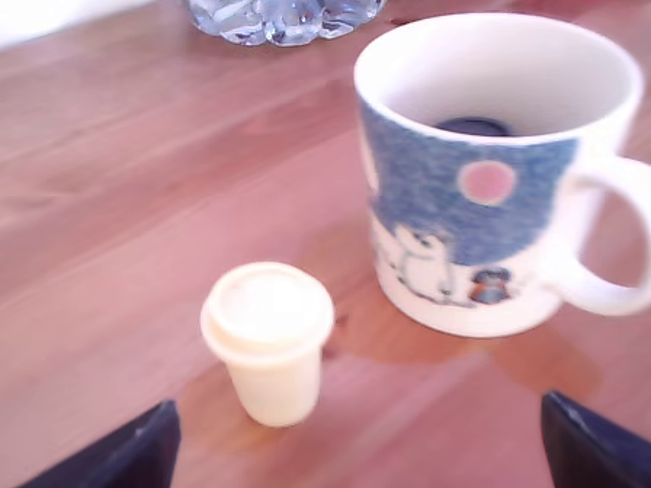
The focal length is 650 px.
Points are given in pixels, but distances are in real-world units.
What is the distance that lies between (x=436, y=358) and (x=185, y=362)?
84mm

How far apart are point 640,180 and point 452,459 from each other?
0.092m

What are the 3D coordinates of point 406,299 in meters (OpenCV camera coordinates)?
(0.028, 0.019, 0.225)

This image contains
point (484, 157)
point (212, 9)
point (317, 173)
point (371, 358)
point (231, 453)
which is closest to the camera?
point (484, 157)

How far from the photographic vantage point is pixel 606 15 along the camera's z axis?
16.57 inches

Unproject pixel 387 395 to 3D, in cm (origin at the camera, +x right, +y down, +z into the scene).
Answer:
(1.9, 4.8, 20.5)

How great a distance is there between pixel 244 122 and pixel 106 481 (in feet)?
0.865

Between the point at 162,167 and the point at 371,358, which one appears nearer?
the point at 371,358

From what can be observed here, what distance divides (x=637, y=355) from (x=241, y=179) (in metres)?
0.178

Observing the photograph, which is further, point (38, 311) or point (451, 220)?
point (38, 311)

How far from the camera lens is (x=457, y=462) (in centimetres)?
18.6

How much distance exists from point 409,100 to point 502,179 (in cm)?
6.7

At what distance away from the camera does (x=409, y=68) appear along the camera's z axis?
0.736ft

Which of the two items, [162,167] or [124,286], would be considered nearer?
[124,286]

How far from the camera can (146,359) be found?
0.727ft

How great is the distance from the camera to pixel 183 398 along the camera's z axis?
208mm

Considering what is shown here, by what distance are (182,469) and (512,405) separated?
101 millimetres

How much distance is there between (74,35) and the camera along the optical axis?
1.445ft

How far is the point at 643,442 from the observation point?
102mm

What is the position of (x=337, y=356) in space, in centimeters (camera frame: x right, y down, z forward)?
(0.4, 3.8, 21.8)

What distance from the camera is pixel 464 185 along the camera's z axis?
0.177 m

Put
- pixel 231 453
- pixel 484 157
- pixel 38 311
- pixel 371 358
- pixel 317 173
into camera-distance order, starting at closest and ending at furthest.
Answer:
pixel 484 157, pixel 231 453, pixel 371 358, pixel 38 311, pixel 317 173

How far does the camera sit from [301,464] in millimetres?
188
